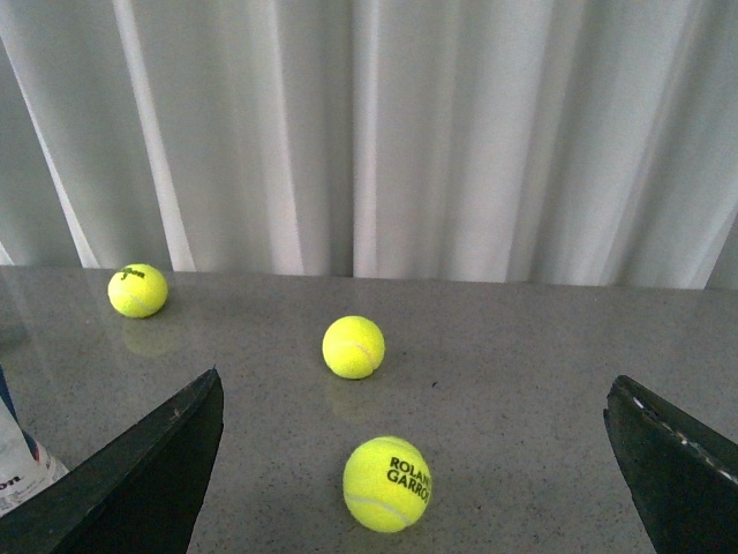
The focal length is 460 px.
Q: How far is point column 650, row 223 located from the can at column 19, row 462, in mm? Digits only.
A: 778
Q: Would you say the can at column 19, row 462 is behind point column 618, row 237, depth-wise, from the camera's view?
A: No.
Q: How far into the scene is point column 49, row 510, counting from the camera, in mm? Digits only.
A: 61
Q: Judging from the image, how far is point column 618, row 237 from point column 5, row 244, in mm? Digits only.
A: 926
Q: Is point column 472, row 316 or is point column 138, row 373 the farther one from the camera?
A: point column 472, row 316
Q: Depth to point column 5, row 244, please. Answer in mm. Digits only.
A: 706
Q: distance point column 49, row 510 and point column 472, row 316
Answer in mm. Digits only.
A: 584
